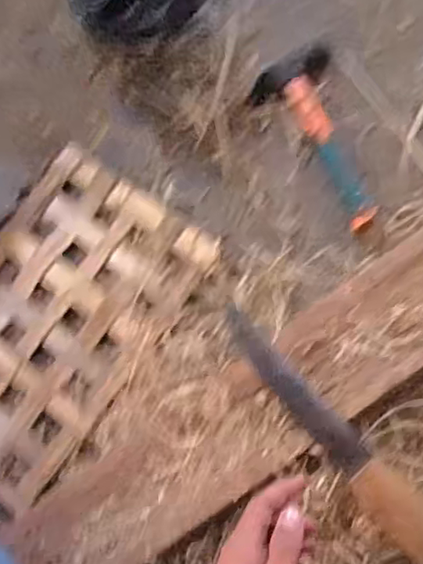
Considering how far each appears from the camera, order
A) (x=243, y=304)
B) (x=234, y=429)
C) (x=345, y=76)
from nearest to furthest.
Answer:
(x=234, y=429) < (x=243, y=304) < (x=345, y=76)

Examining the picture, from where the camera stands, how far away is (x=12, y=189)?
74.1 cm

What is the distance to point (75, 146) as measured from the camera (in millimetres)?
754

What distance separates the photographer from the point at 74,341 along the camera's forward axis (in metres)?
0.675

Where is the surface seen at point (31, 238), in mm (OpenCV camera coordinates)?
(-195, -41, 722)

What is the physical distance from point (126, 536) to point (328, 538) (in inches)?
7.65

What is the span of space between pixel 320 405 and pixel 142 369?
0.197 meters

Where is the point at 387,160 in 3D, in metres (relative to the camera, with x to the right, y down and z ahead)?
(0.188, -0.124, 0.660)

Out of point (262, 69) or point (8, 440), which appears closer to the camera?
point (8, 440)

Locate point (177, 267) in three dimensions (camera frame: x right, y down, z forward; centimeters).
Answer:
(-3.5, -1.1, 67.0)

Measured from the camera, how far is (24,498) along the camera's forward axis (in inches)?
24.31

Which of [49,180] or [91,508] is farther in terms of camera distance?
[49,180]

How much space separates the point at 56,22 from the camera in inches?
32.02

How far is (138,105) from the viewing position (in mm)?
757

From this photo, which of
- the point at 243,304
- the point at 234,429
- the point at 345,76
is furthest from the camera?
the point at 345,76

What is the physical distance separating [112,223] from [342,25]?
0.336 m

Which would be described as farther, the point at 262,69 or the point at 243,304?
the point at 262,69

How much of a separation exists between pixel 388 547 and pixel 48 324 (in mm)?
430

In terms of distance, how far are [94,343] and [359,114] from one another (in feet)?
1.231

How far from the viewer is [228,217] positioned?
0.680m

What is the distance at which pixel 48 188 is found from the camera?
73.5 centimetres

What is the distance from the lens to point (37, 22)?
817mm

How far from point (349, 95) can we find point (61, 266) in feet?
1.196
